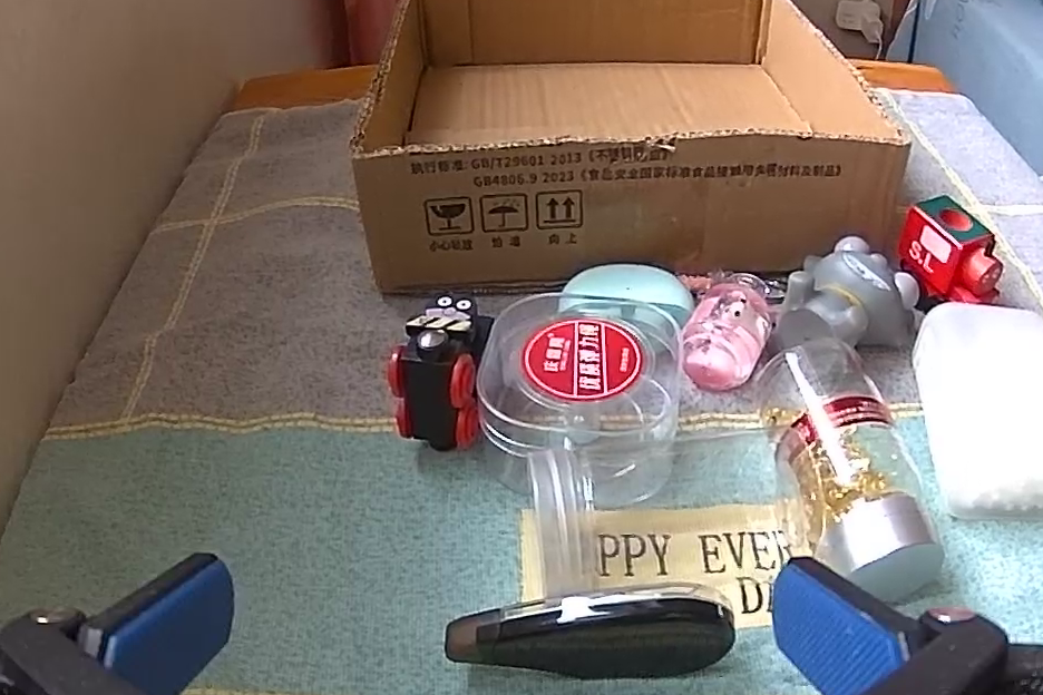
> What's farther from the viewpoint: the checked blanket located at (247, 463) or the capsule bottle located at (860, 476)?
The checked blanket
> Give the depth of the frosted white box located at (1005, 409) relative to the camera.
Approx. 11 inches
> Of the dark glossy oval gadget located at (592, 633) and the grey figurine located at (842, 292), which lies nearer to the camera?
The dark glossy oval gadget
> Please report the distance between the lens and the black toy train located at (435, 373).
Approx. 12 inches
